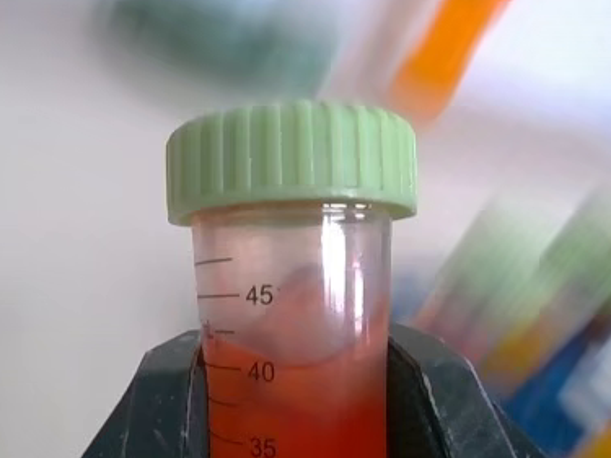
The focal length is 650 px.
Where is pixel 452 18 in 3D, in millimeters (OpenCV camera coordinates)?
(135, -196, 643)

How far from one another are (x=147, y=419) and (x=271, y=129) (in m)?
0.036

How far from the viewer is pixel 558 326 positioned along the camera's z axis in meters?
0.283

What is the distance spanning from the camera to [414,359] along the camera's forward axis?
0.081 m

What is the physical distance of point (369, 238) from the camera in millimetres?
82

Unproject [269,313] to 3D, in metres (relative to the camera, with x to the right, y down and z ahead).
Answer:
(-0.004, 0.010, 0.078)

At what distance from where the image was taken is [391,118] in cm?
8.3

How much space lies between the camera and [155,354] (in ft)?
0.280

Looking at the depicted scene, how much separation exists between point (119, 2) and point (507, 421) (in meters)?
0.530

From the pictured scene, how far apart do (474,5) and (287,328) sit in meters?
0.616

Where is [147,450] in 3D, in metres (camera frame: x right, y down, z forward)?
(-0.017, 0.023, 0.064)

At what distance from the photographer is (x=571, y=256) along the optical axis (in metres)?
0.265

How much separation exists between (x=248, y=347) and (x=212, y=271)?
1.1 centimetres

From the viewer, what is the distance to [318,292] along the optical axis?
78 millimetres

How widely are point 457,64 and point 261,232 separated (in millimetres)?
627

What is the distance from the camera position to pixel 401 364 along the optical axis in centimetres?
8.3

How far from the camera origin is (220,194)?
0.077 meters
